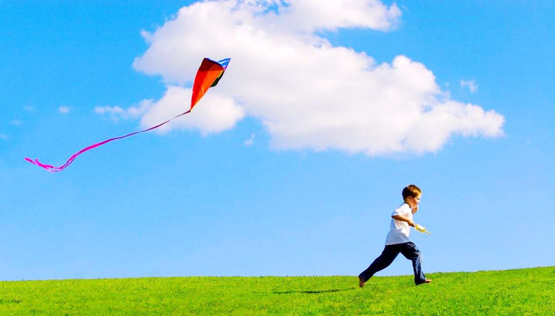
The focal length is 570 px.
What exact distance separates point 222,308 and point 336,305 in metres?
2.96

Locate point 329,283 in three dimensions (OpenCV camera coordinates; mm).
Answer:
(1602, 3906, 17625)

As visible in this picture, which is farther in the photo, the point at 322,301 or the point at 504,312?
the point at 322,301

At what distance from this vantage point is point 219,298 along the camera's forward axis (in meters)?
15.4

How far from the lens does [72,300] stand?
636 inches

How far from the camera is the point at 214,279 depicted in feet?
64.7

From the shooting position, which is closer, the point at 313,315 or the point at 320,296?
the point at 313,315

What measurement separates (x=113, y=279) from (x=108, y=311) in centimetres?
657

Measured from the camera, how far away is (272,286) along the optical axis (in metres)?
17.5

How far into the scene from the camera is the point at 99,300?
16.0 metres

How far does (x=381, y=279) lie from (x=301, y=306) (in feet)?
22.1

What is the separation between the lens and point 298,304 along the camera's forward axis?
1302cm

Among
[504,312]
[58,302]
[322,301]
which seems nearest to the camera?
[504,312]

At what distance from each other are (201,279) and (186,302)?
4923 mm

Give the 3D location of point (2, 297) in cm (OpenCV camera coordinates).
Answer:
(-843, 427, 1744)

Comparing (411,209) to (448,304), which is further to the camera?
(411,209)

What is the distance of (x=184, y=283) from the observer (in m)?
18.7

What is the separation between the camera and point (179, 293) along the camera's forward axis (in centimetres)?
1686

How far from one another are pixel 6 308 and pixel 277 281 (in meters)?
8.07

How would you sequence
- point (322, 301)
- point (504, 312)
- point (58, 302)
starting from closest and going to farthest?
point (504, 312), point (322, 301), point (58, 302)

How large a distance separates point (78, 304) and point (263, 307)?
5.62m

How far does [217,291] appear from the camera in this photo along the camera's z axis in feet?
55.5

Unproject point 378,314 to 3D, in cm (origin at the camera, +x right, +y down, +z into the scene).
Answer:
(200, 309, 1125)
